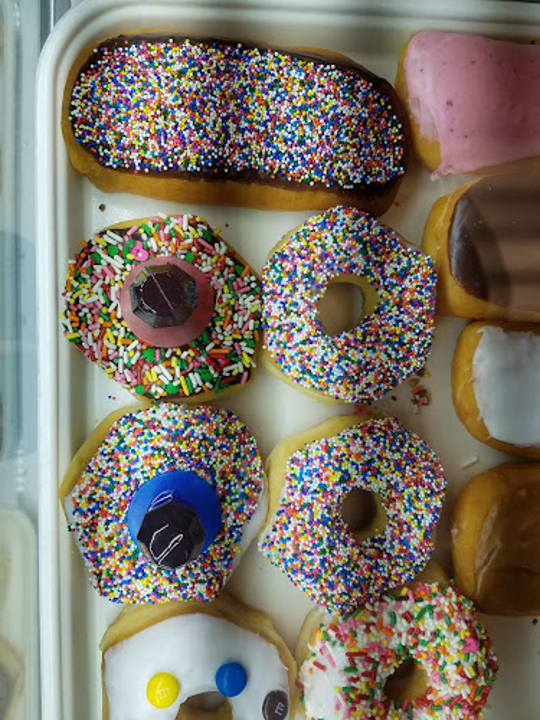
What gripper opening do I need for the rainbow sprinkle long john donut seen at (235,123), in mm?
Roughly 72 mm.
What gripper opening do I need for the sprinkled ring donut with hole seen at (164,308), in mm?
Roughly 93 mm.
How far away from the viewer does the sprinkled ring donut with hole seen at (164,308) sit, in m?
Roughly 0.426 m.
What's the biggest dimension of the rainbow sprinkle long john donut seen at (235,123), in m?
Roughly 0.156 m.
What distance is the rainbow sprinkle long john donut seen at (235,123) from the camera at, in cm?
Roughly 45.2 cm.
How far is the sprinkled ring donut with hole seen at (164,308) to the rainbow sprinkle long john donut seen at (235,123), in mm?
Roughly 94 mm.
